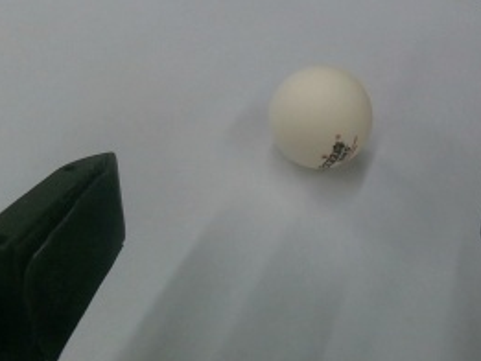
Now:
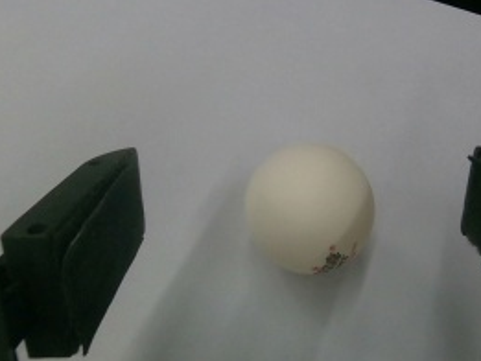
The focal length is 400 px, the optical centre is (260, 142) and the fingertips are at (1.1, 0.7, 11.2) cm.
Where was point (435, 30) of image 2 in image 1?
[434, 7]
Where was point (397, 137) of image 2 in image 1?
[395, 86]
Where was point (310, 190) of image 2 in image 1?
[321, 92]
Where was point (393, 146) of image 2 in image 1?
[392, 92]
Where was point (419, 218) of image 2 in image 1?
[412, 144]
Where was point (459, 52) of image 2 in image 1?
[454, 25]
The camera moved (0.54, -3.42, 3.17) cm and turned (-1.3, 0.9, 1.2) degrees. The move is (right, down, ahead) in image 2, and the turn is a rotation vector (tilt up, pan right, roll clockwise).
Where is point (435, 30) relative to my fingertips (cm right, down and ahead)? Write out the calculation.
In image 1: (434, 7)
Lens distortion: small
With the camera's turn undone = (434, 7) rotated by (1.3, -0.9, -1.2) degrees = (425, -6)
Disparity in y = -6 - 30 = -36 px
Pixels from centre = -6 - 142 = -148 px
Depth = (focal length * move down - pixels from centre * move ahead) / disparity = (400 * (-3.42) - (-148) * 3.17) / (-36) = (-1368 - (-469.16)) / (-36) = -898.84 / (-36) = 25.0 cm
Right of the camera ~ 11.1 cm
Down from the camera ~ -7.1 cm
Offset = (right, down, depth) - fingertips = (11.1, -7.1, 25.0) - (1.1, 0.7, 11.2) = (10.0, -7.8, 13.8) cm
Between the fingers? no
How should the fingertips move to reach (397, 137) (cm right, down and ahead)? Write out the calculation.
In image 1: (395, 86)
Lens distortion: small
With the camera's turn undone = (395, 86) rotated by (1.3, -0.9, -1.2) degrees = (387, 74)
Disparity in y = 74 - 137 = -63 px
Pixels from centre = 74 - 142 = -68 px
Depth = (focal length * move down - pixels from centre * move ahead) / disparity = (400 * (-3.42) - (-68) * 3.17) / (-63) = (-1368 - (-215.56)) / (-63) = -1152.44 / (-63) = 18.3 cm
Right of the camera = (x - centre x) * depth / focal length = (397 - 260) * 18.3 / 400 = 6.3 cm
Down from the camera = (y - centre y) * depth / focal length = (137 - 142) * 18.3 / 400 = -0.2 cm
Offset = (right, down, depth) - fingertips = (6.3, -0.2, 18.3) - (1.1, 0.7, 11.2) = (5.2, -0.9, 7.1) cm
Between the fingers? no
